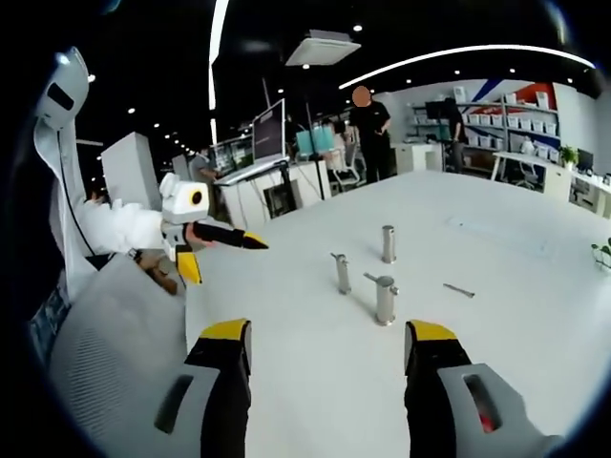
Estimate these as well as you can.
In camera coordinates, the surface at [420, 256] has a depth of 33 cm.
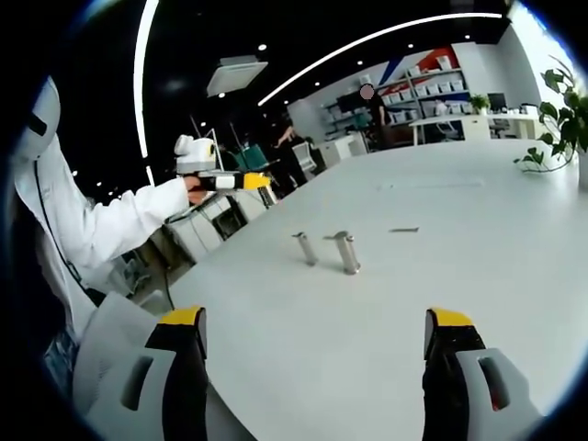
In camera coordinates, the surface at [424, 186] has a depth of 43 cm.
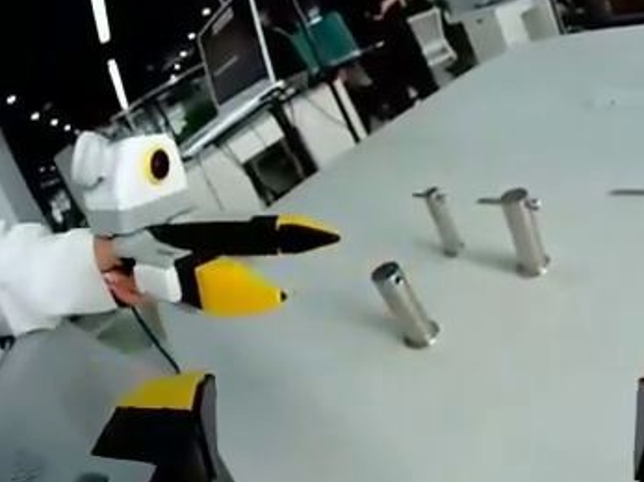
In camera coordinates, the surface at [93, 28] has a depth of 353 cm.
